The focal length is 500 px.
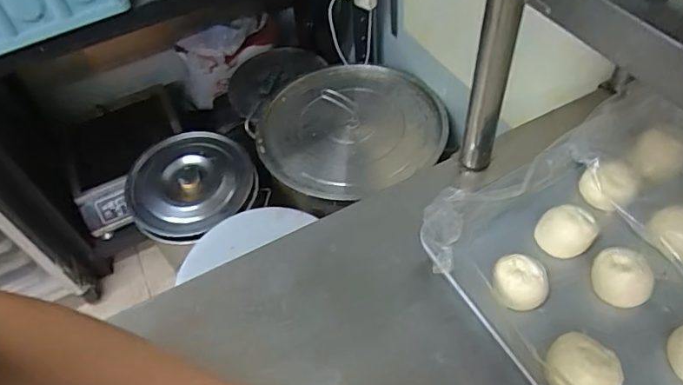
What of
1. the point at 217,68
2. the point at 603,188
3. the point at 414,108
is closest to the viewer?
the point at 603,188

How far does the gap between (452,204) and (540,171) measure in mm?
124

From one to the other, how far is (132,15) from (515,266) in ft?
3.07

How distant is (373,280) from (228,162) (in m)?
0.80

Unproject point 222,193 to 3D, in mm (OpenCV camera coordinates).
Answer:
(-300, 2, 1258)

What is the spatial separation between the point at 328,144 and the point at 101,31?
54.4 centimetres

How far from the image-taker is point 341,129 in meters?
1.23

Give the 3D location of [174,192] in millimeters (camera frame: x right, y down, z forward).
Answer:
(-422, 0, 1264)

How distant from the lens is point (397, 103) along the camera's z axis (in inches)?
51.05

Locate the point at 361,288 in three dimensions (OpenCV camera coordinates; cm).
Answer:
(2.2, 11.0, 57.2)

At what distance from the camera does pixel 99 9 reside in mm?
1030

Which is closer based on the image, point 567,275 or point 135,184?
point 567,275

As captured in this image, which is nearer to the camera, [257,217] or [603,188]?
[603,188]

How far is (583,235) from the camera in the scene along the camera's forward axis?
0.54m

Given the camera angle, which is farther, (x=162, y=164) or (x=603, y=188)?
(x=162, y=164)

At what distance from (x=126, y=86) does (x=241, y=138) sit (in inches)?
27.48

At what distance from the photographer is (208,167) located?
128.5 centimetres

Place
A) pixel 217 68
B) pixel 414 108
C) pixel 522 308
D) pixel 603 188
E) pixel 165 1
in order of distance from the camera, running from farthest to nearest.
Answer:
pixel 217 68 → pixel 414 108 → pixel 165 1 → pixel 603 188 → pixel 522 308

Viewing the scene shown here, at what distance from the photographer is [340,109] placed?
1.25 m

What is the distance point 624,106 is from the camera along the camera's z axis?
24.74 inches

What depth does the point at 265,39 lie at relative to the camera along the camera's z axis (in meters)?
1.65

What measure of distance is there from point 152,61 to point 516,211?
1.53 meters

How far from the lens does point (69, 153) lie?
164.5cm
